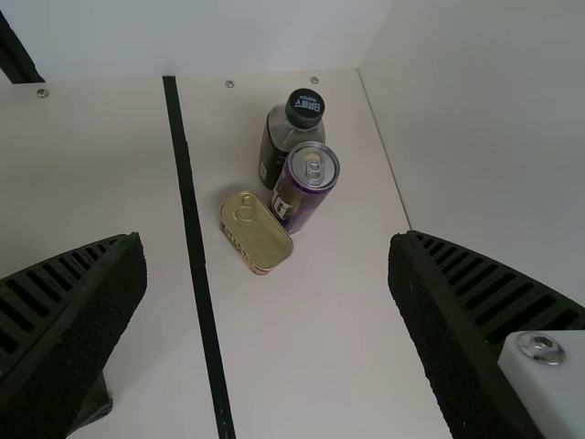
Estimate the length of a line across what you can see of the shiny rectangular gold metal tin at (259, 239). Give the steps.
Physical span ≈ 10.2 cm
Endpoints: (228, 197), (278, 264)
Span in pixels = sqrt((278 - 228)^2 + (264 - 197)^2) = 84 px
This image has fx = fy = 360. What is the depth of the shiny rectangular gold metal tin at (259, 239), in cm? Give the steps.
Depth = focal length * physical span / span in pixels = 360 * 10.2 / 84 = 43.7 cm
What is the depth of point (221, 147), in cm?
51.8
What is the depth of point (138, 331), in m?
0.414
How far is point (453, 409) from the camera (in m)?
0.070
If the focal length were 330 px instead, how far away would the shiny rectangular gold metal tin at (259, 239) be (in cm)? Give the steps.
Depth = focal length * physical span / span in pixels = 330 * 10.2 / 84 = 40.1 cm
